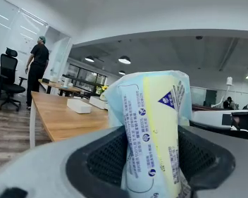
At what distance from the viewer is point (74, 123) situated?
0.658m

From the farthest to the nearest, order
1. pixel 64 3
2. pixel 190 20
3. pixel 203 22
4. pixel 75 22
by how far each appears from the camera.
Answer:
1. pixel 75 22
2. pixel 64 3
3. pixel 190 20
4. pixel 203 22

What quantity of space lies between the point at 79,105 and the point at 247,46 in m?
5.436

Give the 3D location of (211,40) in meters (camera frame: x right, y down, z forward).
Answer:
(3.293, -2.142, 2.753)

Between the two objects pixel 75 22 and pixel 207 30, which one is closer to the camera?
pixel 207 30

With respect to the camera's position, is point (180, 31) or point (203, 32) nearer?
point (203, 32)

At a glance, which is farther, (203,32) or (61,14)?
(61,14)

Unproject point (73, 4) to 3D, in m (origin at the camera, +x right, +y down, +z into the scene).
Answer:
(-2.053, -3.213, 2.894)

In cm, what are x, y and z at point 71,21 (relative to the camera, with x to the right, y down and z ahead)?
(-210.1, -268.7, 323.9)

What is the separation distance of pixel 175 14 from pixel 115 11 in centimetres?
184.1

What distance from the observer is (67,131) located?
0.530 metres

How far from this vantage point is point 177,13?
4.427 feet

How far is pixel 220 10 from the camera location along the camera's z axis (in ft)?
2.832

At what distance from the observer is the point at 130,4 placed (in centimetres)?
208.7

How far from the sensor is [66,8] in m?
2.873

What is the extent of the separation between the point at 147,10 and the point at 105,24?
4.313ft

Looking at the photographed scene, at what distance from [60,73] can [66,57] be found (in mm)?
601

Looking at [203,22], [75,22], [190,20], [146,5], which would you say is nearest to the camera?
[203,22]

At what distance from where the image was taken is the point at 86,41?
10.095 ft

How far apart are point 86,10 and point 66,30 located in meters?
1.084

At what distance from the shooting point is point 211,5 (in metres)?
0.945

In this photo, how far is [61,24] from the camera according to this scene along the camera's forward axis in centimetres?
305.1

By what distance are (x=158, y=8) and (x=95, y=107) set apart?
2195 mm
